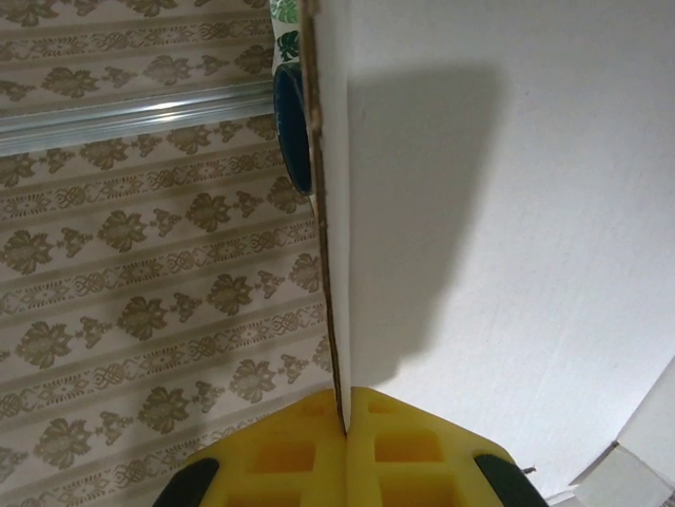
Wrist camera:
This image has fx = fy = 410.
Q: What depth does the camera see pixel [39, 66] at, in cm?
A: 53.9
Q: How far into the scene is pixel [585, 195], counting from the camera, in cm?
A: 8.9
Q: quick q: pixel [259, 180] under 31cm from the cam? (Y/N)
A: N
Q: From where the camera stands, is pixel [131, 419] or pixel [301, 184] closer?
A: pixel [301, 184]
Q: distance pixel [301, 184] and pixel [307, 323]
In cm, please.
A: 40.8
Q: How far is pixel [30, 454] located from pixel [39, 66], in cm?
A: 52.5
Q: distance camera pixel [307, 323]
In cm, please.
A: 68.2
